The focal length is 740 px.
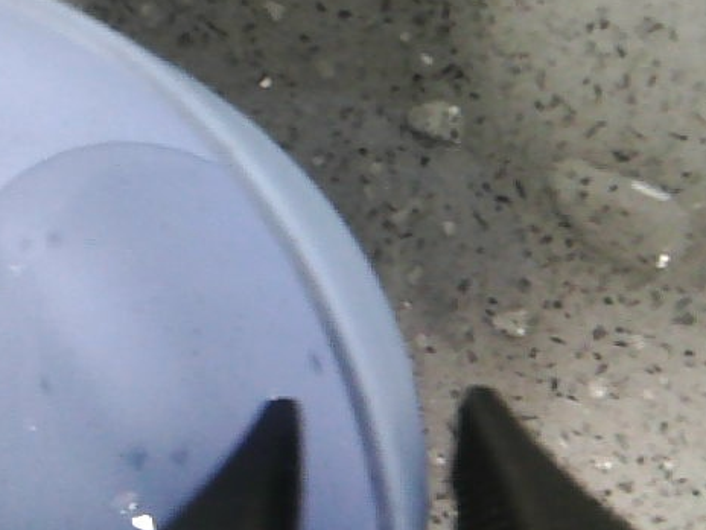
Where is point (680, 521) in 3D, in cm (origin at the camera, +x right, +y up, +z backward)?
(6.2, -4.8, -14.1)

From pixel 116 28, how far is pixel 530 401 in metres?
0.123

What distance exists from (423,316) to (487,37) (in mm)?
57

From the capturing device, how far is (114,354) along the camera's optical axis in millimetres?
163

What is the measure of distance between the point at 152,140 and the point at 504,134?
0.225 feet

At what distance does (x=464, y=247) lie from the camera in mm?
150

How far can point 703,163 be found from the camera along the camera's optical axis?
0.134 meters

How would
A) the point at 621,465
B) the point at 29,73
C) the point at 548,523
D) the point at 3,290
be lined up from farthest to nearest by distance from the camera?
the point at 3,290
the point at 621,465
the point at 29,73
the point at 548,523

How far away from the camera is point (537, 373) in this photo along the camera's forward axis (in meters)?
0.147

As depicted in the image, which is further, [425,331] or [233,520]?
[425,331]

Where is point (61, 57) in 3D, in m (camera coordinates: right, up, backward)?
(-0.045, 0.032, -0.118)

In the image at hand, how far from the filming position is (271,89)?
6.33 inches

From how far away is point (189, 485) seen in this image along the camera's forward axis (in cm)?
16.2

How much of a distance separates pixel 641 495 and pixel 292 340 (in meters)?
0.074

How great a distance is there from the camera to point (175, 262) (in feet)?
0.518

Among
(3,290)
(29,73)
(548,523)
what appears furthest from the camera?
(3,290)

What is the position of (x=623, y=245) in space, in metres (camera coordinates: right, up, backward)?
(0.051, 0.004, -0.140)

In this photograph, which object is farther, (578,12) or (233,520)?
(578,12)

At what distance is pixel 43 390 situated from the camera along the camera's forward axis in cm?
16.6

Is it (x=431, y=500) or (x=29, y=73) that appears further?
(x=431, y=500)

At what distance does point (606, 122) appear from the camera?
139 millimetres

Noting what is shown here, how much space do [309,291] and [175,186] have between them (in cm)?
3.7

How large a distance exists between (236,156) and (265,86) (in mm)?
39
